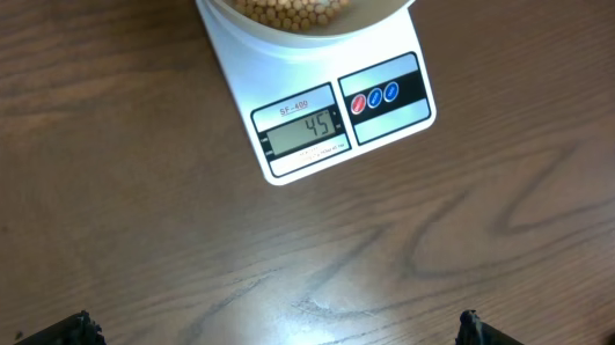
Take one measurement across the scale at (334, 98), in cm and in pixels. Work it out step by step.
Real size ≈ 15.0 cm
Edges: (233, 95), (412, 26)
Size in pixels = √((412 - 233)² + (95 - 26)²) = 192 px
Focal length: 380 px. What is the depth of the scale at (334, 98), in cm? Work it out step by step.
Depth = focal length · real size / size in pixels = 380 · 15.0 / 192 = 29.7 cm
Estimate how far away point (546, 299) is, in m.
0.35
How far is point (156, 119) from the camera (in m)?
0.30
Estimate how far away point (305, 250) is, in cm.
31.8
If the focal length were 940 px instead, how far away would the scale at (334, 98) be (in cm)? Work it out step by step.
Depth = focal length · real size / size in pixels = 940 · 15.0 / 192 = 73.4 cm
